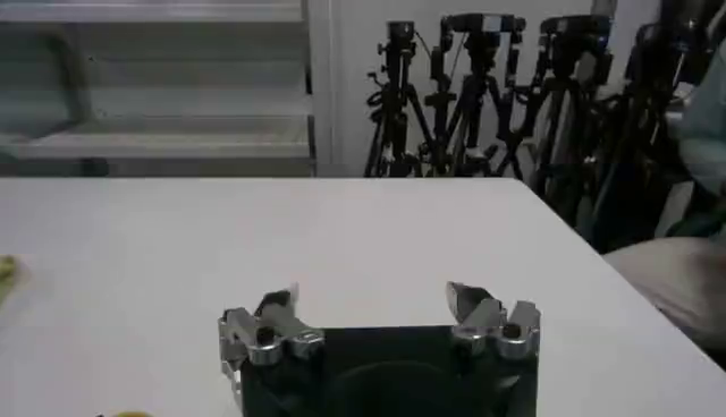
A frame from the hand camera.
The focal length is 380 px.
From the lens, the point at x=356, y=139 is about 1.552 m away.
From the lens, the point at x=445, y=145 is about 1.219 m away.
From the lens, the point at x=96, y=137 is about 1.165 m away.
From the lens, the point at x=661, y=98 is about 1.065 m away.
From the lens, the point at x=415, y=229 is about 0.495 m away.
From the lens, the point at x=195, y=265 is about 0.419 m away.
